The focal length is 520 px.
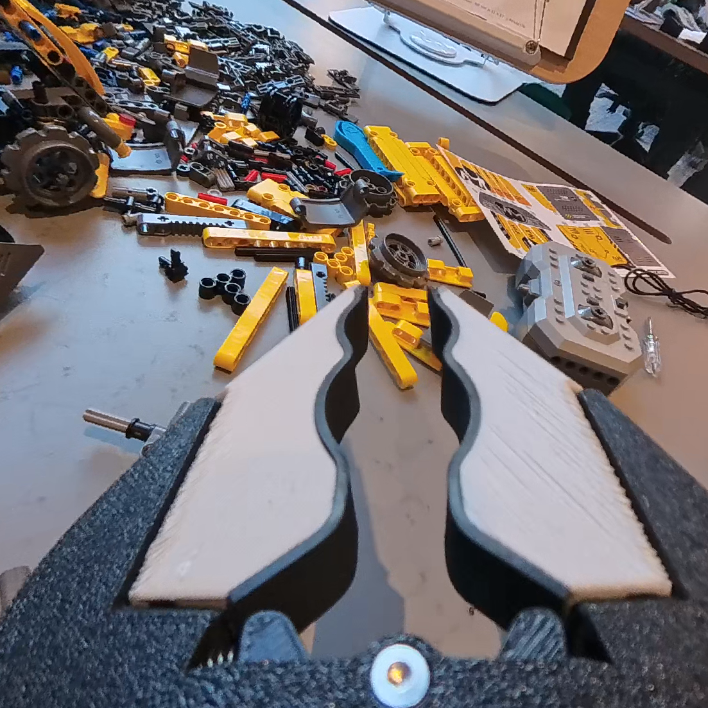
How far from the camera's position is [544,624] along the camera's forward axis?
0.190ft

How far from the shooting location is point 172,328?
0.235 meters

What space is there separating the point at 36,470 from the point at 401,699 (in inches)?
6.56

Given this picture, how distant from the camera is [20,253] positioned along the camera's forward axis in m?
0.211

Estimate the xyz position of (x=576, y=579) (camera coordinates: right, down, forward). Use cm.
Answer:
(2.8, 2.8, 6.3)

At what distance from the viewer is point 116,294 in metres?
0.239

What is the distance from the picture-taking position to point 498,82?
0.621 meters

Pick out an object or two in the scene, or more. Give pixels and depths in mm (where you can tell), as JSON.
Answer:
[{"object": "grey battery box", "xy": [576, 316], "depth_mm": 259}, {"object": "black cable", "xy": [676, 296]}, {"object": "sticker sheet", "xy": [542, 209], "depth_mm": 419}]

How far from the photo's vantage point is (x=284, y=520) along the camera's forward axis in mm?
74

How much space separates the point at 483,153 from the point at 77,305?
0.375 meters

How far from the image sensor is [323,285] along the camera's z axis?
0.884ft

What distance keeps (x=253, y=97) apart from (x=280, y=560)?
409 mm

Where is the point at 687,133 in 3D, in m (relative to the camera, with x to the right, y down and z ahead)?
(1.169, -0.768, 1.675)

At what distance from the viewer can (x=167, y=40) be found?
0.407 metres
